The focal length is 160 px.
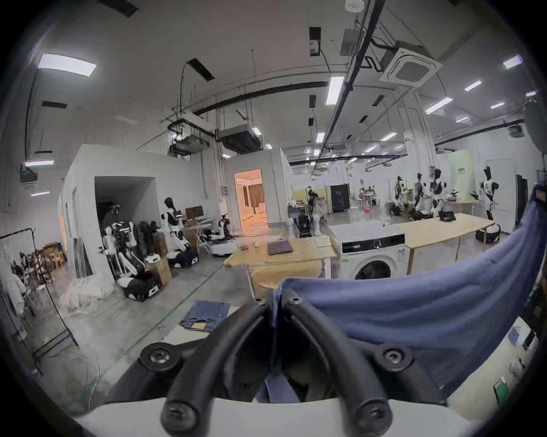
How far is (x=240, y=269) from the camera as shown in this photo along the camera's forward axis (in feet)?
9.453

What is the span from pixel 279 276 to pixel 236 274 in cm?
131.3

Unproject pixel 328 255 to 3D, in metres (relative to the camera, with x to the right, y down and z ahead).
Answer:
(0.440, 0.296, 1.242)

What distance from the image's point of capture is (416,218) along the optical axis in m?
3.772

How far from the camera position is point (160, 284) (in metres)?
2.232

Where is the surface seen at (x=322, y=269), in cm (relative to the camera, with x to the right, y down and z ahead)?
(50.9, 52.4, 158.0)

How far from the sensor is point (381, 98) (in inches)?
186.41

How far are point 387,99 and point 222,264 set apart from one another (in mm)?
8848

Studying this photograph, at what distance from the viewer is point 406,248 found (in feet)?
3.588

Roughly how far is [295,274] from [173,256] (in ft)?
9.218

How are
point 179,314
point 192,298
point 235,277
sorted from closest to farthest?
point 179,314 → point 192,298 → point 235,277

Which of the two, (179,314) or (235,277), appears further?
(235,277)

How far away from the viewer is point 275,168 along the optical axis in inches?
239.65

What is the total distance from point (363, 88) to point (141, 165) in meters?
8.068

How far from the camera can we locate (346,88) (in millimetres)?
2734

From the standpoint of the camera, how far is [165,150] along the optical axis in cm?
476.7

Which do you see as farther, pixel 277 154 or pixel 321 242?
pixel 277 154

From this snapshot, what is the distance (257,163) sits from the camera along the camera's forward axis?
20.067ft

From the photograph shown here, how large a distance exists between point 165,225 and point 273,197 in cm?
408.8

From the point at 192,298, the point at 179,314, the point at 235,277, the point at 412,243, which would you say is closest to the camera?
the point at 412,243

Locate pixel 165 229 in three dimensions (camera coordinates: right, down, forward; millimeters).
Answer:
(-2342, 221, 3018)

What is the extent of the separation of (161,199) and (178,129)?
2323mm

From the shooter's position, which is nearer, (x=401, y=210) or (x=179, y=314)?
(x=179, y=314)
